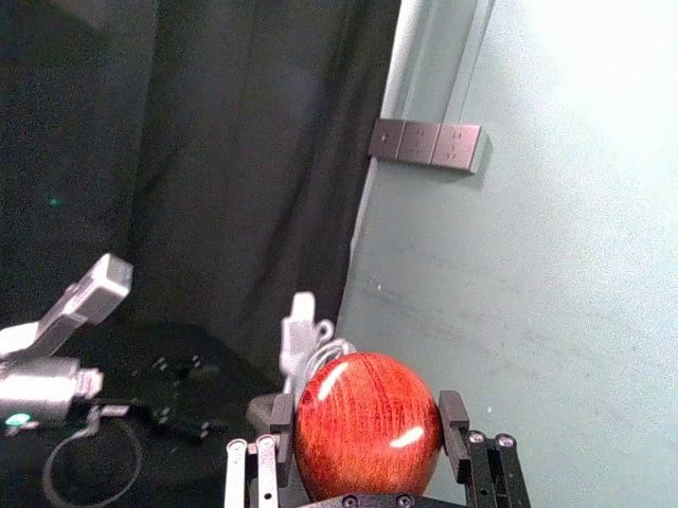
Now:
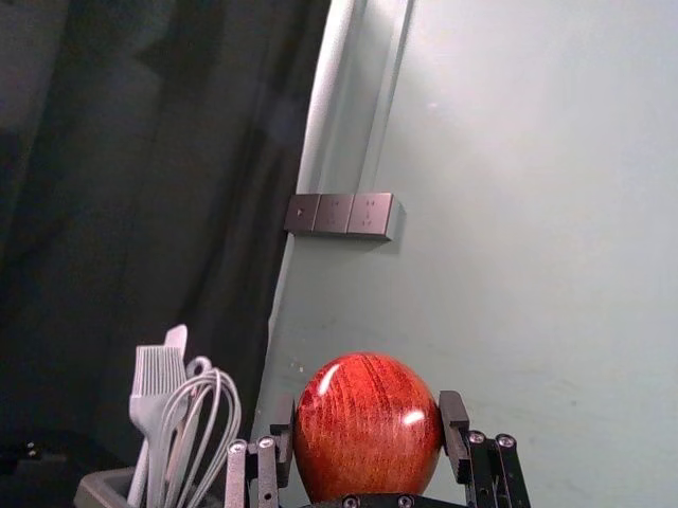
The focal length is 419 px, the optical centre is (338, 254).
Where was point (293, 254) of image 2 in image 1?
[376, 178]
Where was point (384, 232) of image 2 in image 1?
[468, 166]
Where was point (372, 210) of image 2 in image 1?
[458, 143]
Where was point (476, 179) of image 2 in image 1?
[574, 117]
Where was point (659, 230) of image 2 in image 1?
out of view
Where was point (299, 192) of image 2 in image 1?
[383, 116]
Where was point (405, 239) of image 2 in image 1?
[488, 174]
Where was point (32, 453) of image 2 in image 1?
[197, 365]
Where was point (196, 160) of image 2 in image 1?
[287, 87]
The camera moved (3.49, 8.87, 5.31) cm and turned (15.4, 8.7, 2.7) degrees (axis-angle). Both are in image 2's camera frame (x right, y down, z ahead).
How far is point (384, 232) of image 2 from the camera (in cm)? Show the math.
Same point in image 1: (468, 166)
Lens distortion: small
With the camera's turn undone = (468, 166) rotated by (-15.4, -8.7, -2.7) degrees = (397, 277)
Disparity in y = 277 - 232 = 45 px
Pixels from centre = 277 - 254 = 23 px
Depth = (focal length × move down - pixels from centre × move ahead) / disparity = (419 × 8.87 - 23 × 5.31) / 45 = (3716.53 - 122.13) / 45 = 3594.4 / 45 = 79.9 cm
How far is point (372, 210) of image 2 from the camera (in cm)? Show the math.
Same point in image 1: (458, 143)
Lens distortion: small
With the camera's turn undone = (458, 143) rotated by (-15.4, -8.7, -2.7) degrees = (386, 256)
Disparity in y = 256 - 210 = 46 px
Pixels from centre = 256 - 254 = 2 px
Depth = (focal length × move down - pixels from centre × move ahead) / disparity = (419 × 8.87 - 2 × 5.31) / 46 = (3716.53 - 10.62) / 46 = 3705.91 / 46 = 80.6 cm
